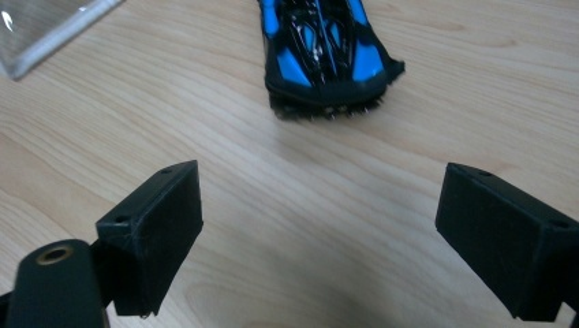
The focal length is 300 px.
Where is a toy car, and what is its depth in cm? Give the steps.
Position in the image: (332, 70)
Opposite edges: (266, 59), (392, 59)
Apparent size = 392 - 266 = 126 px
Actual size: about 6.3 cm
Depth = focal length * actual size / apparent size = 300 * 6.3 / 126 = 15.0 cm
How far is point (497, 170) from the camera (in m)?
0.150
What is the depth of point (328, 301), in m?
0.124
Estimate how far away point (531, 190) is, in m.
0.144
